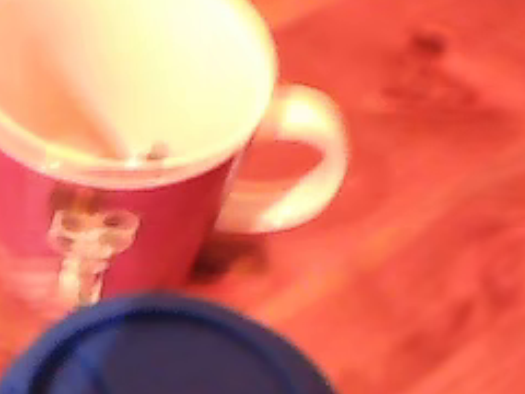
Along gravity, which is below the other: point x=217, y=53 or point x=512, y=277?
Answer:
Point x=512, y=277
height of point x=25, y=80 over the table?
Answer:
0.061 m
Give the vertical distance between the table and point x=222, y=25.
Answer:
0.090 m
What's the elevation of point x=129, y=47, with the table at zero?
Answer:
0.071 m
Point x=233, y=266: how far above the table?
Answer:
0.000 m
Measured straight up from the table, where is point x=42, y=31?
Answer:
0.074 m
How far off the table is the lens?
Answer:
0.274 m
